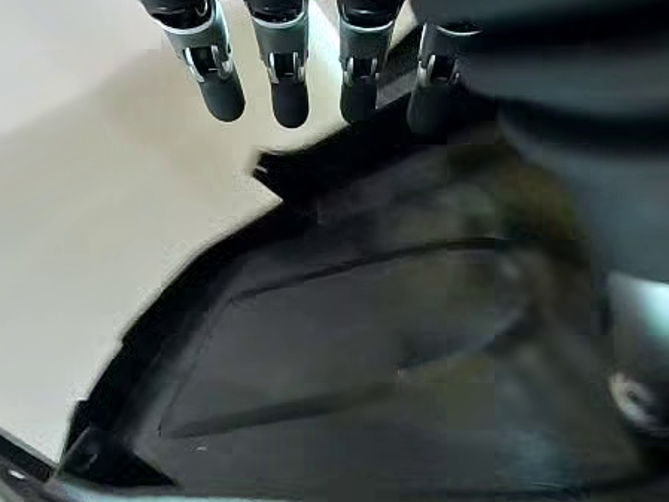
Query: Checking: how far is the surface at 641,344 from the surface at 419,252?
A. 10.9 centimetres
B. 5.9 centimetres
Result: A. 10.9 centimetres
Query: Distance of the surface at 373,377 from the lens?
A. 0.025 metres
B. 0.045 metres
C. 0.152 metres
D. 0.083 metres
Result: C. 0.152 metres
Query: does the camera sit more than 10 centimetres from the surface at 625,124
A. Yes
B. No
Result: B. No
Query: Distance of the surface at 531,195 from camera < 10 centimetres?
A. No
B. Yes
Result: A. No
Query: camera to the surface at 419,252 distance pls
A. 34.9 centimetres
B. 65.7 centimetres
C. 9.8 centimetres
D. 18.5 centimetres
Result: D. 18.5 centimetres
